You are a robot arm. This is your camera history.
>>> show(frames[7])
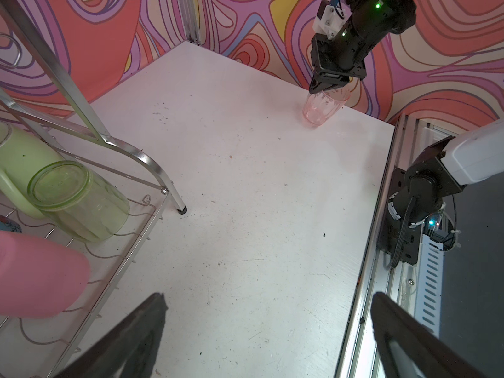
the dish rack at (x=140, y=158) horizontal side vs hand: Left.
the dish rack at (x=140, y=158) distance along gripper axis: 20.6 centimetres.
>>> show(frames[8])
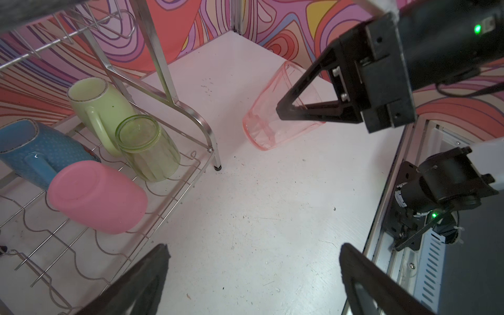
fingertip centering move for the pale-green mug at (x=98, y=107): 24.3 centimetres left / 2.7 centimetres up.
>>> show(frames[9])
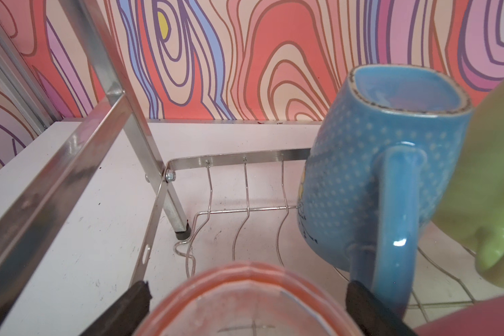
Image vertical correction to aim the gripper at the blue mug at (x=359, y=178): Up.
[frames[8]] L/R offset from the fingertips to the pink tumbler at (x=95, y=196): 18.4 centimetres left.
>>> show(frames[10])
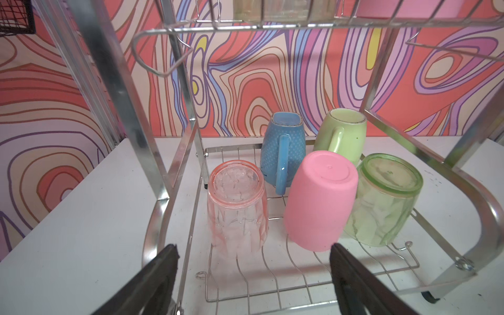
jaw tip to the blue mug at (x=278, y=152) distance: 18.3 centimetres.
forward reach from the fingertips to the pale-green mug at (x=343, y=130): 20.2 centimetres.
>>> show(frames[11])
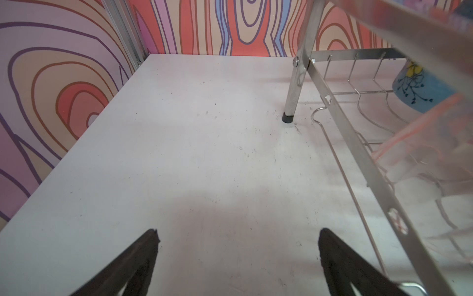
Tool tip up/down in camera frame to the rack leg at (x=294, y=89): Up.
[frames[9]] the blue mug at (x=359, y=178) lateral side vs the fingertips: Right.
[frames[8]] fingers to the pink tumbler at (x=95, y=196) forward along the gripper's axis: 10.5 centimetres.
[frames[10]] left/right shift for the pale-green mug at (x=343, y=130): 14.5 centimetres right.
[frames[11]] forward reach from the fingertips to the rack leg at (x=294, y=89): 15.3 centimetres.
